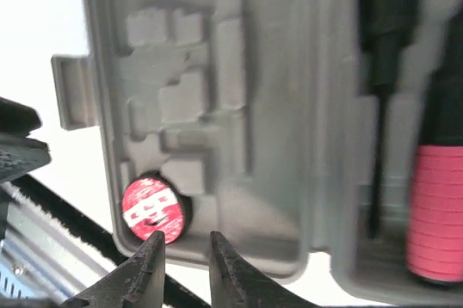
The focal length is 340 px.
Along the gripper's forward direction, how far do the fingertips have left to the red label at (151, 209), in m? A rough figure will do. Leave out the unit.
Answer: 0.04
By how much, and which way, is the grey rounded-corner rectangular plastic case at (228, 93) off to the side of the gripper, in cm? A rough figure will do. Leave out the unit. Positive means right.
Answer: +2
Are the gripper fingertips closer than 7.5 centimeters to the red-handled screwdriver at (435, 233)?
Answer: no
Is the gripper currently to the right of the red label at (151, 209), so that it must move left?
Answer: yes
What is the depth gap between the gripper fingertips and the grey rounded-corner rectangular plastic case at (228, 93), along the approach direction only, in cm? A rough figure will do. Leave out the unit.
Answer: 7
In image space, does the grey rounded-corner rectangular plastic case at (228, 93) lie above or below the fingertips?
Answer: above
